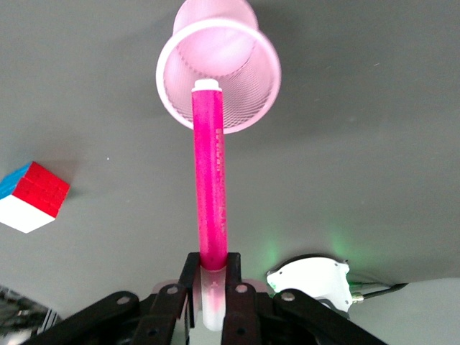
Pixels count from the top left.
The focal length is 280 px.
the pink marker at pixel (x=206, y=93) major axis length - 95 millimetres.
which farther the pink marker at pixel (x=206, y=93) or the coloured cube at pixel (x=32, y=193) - The coloured cube.
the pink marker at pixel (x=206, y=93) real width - 14 millimetres.
